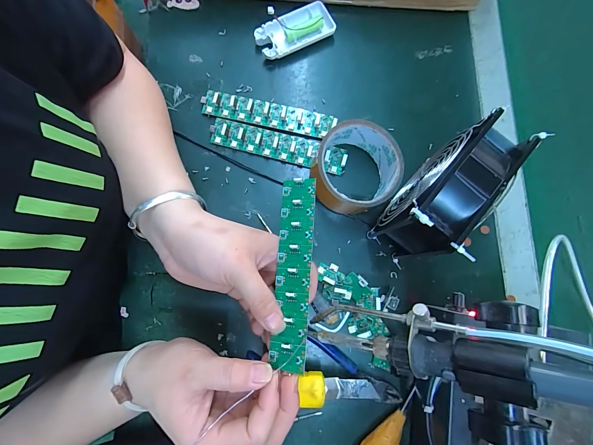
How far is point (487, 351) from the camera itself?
143 millimetres

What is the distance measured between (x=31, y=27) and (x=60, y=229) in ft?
0.436

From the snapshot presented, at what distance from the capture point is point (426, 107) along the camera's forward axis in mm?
355

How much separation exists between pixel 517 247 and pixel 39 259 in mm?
440

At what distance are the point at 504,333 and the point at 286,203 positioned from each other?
17.6 cm

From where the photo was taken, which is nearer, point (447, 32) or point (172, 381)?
point (172, 381)

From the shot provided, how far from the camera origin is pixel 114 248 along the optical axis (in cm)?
26.9

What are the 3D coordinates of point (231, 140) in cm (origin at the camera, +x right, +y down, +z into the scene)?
(-7.5, -9.5, 34.1)

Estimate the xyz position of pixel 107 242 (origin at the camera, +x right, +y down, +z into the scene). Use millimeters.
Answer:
(-164, 18, 256)

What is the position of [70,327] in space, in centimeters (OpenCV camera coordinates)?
(-18.2, 8.4, 23.7)

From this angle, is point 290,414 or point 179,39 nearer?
point 290,414

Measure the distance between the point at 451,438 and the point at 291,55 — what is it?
422 millimetres

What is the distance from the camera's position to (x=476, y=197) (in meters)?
0.219

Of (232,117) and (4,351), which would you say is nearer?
(4,351)

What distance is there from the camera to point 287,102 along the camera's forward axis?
35.5 cm

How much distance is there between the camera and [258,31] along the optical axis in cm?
35.3

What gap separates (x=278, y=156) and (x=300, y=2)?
8.13 inches

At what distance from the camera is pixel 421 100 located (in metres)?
0.357

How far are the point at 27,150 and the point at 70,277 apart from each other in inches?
3.88

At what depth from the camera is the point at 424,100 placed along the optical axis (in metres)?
0.357

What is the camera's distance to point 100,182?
0.770 ft
